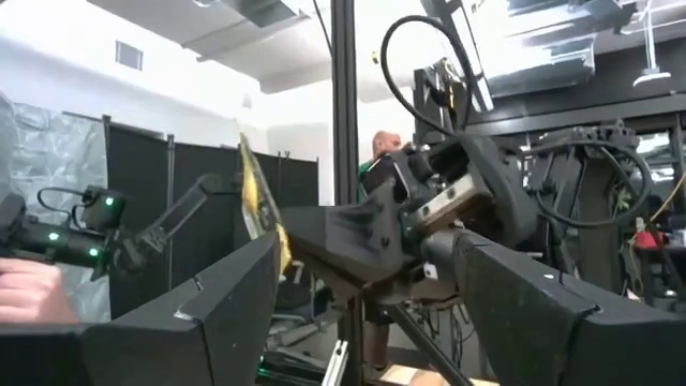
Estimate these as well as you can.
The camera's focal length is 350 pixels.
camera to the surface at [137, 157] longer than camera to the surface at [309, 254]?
Yes
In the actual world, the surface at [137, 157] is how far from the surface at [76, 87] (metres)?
0.95
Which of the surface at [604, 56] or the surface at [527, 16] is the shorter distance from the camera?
surface at [527, 16]
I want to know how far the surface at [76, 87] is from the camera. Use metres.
2.56
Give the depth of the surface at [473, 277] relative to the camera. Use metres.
0.09
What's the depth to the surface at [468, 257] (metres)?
0.10
